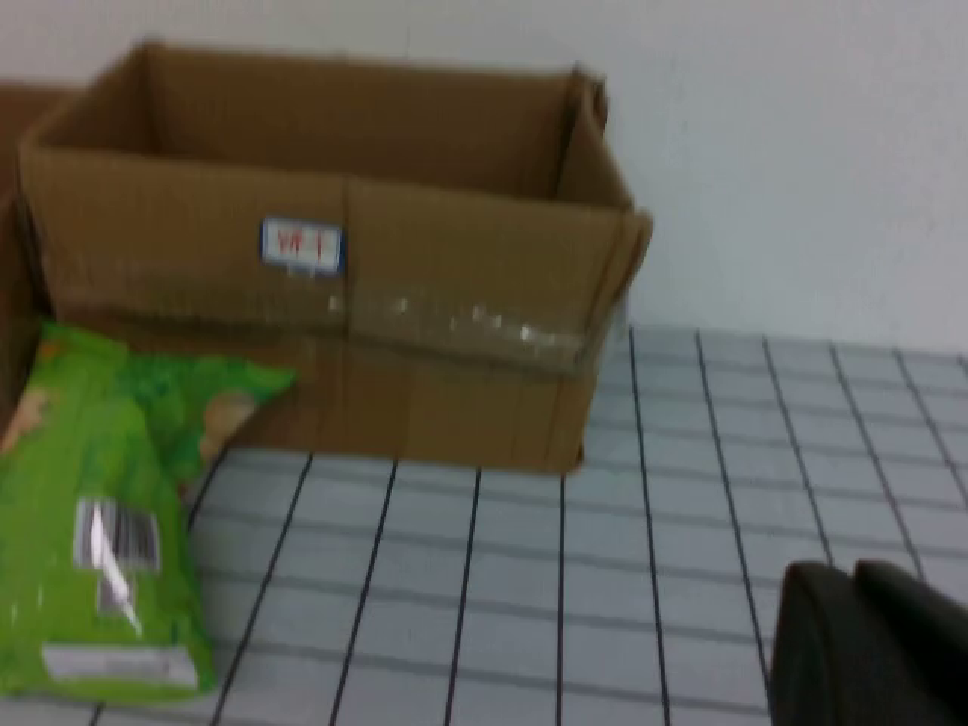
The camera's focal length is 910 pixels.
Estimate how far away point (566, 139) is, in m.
0.55
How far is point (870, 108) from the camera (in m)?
0.57
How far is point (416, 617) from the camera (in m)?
0.44
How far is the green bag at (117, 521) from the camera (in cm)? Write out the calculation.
Real size: about 15.6 cm
Edges: (72, 696), (160, 356)
Size in pixels = sqrt((160 - 72)^2 + (696 - 356)^2) = 351 px
Distance from the camera = focal length * real size / size in pixels = 910 * 15.6 / 351 = 40.4 cm
